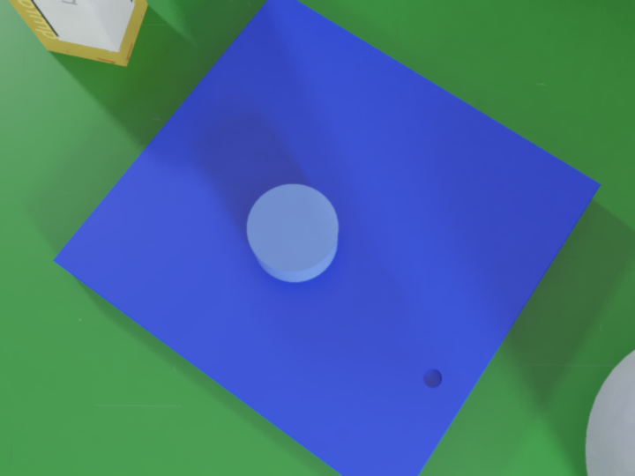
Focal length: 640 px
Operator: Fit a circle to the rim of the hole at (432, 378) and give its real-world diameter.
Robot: 0.3 in.
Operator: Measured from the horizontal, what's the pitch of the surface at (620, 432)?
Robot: 88 deg.
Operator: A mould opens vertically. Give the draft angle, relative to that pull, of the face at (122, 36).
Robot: 0 deg.
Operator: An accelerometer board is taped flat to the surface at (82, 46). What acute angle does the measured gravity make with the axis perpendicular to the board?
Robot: 90 deg.
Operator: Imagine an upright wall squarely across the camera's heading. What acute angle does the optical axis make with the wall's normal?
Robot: 75 deg.
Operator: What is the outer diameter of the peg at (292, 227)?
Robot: 1.6 in.
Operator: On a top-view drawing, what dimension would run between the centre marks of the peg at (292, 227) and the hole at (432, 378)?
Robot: 3.6 in.
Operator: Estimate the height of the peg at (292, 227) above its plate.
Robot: 0.9 in.
